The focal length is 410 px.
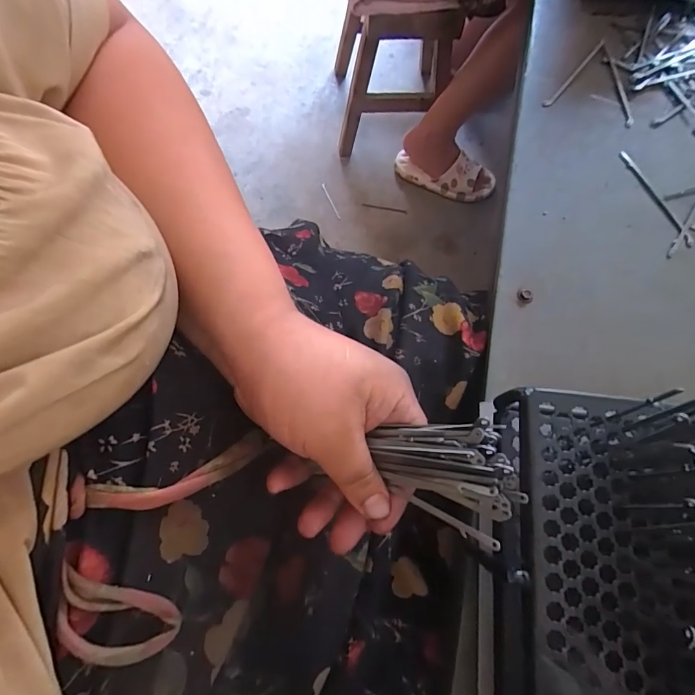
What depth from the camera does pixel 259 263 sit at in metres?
0.22

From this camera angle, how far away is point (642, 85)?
0.43 meters

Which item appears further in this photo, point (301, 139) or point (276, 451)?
point (301, 139)

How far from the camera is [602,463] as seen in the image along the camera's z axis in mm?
215

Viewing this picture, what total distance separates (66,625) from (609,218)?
47.8 centimetres

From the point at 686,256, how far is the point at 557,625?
1.124 ft

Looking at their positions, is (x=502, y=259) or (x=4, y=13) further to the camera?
(x=502, y=259)

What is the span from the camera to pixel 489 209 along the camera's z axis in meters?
0.96

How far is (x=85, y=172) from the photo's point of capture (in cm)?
15.0

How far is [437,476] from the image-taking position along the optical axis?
200mm

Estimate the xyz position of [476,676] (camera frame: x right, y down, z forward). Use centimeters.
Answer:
(7.8, 20.0, 25.1)

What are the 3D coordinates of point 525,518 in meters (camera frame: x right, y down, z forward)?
(0.090, 0.087, 0.209)

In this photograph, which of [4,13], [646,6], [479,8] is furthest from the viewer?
[479,8]

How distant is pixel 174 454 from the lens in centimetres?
20.7

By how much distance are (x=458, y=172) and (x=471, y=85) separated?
0.17 m

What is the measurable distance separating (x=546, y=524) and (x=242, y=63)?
126.8 cm

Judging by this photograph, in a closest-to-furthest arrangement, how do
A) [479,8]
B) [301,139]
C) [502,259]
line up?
[502,259], [479,8], [301,139]

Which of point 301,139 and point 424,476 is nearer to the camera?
point 424,476

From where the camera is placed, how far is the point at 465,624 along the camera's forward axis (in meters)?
0.27

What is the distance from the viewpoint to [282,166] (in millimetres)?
1008

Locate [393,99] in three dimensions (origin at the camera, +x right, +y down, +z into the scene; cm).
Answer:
(10.1, -54.9, 91.5)

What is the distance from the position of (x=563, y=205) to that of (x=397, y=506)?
326mm

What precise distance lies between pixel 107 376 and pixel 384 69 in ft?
4.12
